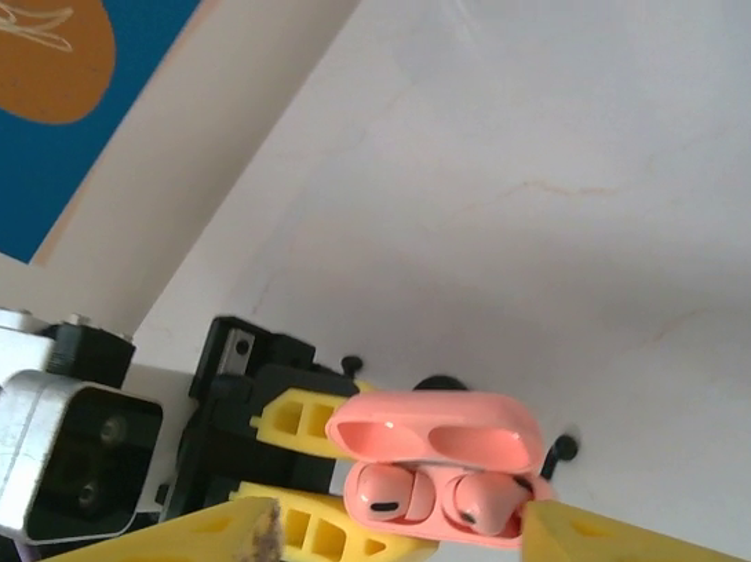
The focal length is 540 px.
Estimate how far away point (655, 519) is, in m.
0.268
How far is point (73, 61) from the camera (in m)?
0.591
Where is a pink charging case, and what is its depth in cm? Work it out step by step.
Location: (443, 434)
Edges: (352, 469), (539, 469)
Size in pixels = 539 − 352 = 187 px
Real size ≈ 5.3 cm
Distance from the camera = focal length × real size ÷ size in pixels = 540 × 5.3 ÷ 187 = 15.3 cm
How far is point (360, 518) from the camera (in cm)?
15.2
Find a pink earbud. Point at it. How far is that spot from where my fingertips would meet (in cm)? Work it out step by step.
Where the fingertips would meet: pixel (400, 524), depth ≈ 9.4 cm
Pink earbud: pixel (393, 492), depth ≈ 14.8 cm
Ahead = object depth − fingertip depth = 14.8 − 9.4 = 5.4 cm
Right of the fingertips ≈ -0.1 cm
Down from the fingertips ≈ 1.1 cm
Distance = √(ahead² + right² + down²) = √(5.4² + (-0.1)² + 1.1²) = 5.5 cm
